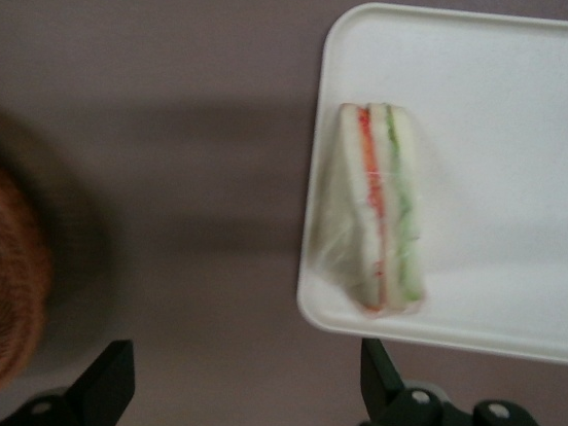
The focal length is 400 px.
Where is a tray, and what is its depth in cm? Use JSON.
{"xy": [516, 100], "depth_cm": 29.2}
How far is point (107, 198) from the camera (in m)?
0.349
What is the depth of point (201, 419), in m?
0.419
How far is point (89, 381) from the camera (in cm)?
11.4
